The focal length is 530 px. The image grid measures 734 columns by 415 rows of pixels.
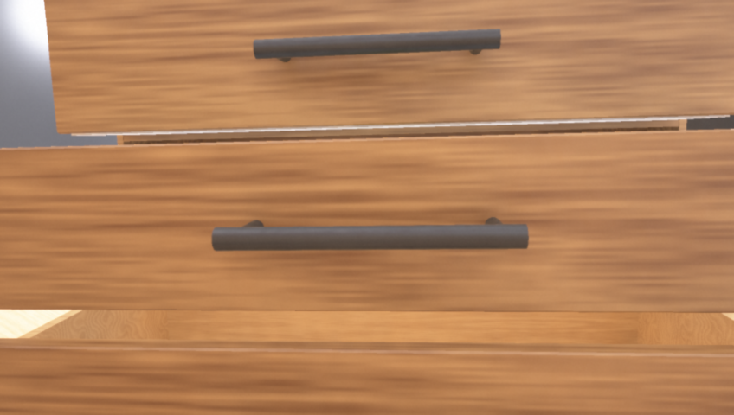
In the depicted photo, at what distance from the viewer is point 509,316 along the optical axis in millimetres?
462

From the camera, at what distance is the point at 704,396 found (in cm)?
23.3

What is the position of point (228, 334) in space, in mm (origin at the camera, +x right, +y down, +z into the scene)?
(-128, 116, 488)

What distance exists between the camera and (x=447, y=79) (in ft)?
1.08

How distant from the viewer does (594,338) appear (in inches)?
18.03

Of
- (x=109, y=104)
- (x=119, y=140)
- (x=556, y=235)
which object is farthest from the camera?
(x=119, y=140)

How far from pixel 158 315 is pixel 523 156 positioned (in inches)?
14.25

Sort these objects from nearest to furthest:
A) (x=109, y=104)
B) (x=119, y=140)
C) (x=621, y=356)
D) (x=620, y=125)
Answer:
(x=621, y=356), (x=109, y=104), (x=620, y=125), (x=119, y=140)

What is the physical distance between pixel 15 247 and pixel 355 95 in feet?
0.69

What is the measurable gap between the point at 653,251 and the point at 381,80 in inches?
7.15

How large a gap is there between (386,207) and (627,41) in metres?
0.18

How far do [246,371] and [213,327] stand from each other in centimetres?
25.4

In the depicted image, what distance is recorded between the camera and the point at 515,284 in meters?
0.27

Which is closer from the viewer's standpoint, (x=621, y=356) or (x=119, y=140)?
(x=621, y=356)

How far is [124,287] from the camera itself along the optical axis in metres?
0.28

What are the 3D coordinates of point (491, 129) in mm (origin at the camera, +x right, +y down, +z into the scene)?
(97, -61, 416)

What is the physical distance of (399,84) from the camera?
33.4 centimetres

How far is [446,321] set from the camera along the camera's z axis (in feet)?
1.53

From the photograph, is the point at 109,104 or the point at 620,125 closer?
the point at 109,104

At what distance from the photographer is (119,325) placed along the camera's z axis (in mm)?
413

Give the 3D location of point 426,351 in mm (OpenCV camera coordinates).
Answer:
(27, 66, 243)

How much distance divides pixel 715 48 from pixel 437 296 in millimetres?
225
